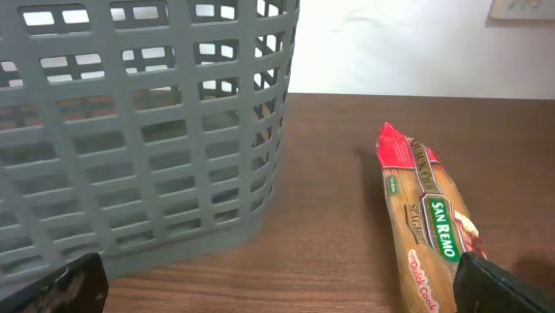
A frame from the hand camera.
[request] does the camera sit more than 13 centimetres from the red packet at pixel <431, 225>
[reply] yes
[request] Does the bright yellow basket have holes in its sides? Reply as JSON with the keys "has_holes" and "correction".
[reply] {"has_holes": true, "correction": "The basket is grey, not bright yellow."}
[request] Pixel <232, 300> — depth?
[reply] about 27.0 centimetres
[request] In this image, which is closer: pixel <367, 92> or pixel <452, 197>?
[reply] pixel <452, 197>
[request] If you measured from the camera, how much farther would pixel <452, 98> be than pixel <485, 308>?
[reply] about 52.9 centimetres
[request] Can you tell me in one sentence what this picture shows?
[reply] A grey plastic basket with rectangular holes and a San Remo packet with a red top are on a brown wood-look surface in front of a white wall, with dark gripper tips at the lower edges.
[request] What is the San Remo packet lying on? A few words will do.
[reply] A brown wood-look surface
